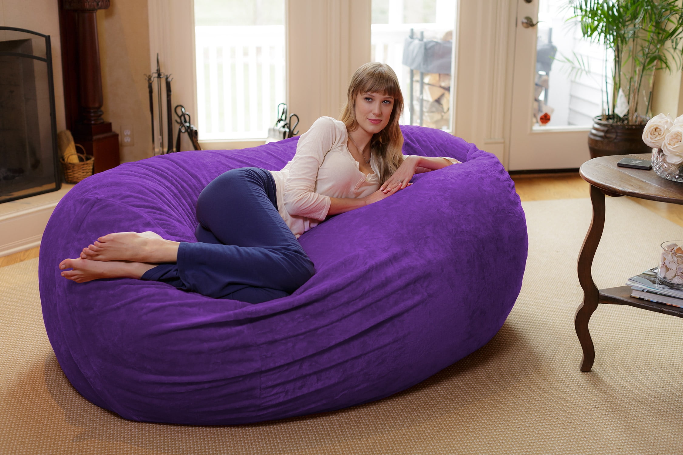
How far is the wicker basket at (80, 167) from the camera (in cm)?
362.7
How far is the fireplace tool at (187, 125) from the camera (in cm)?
406.2
